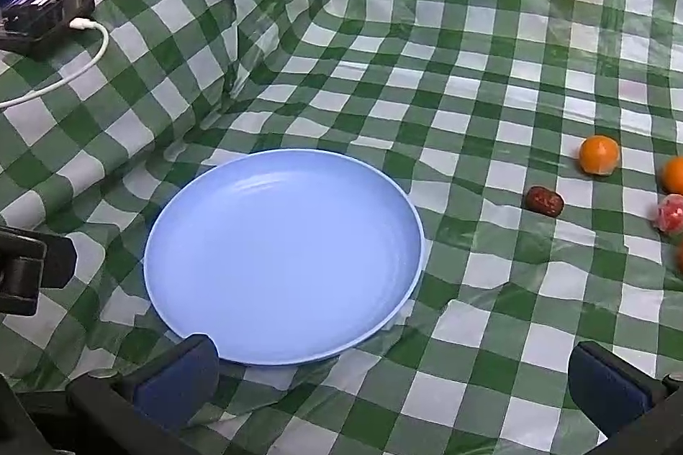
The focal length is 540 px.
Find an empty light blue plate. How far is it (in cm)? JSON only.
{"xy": [284, 256], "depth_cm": 38.5}
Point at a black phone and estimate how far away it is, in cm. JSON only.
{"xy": [14, 21], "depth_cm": 32.8}
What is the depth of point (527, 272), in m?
0.382
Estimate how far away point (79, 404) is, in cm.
7.4
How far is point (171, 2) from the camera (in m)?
0.429
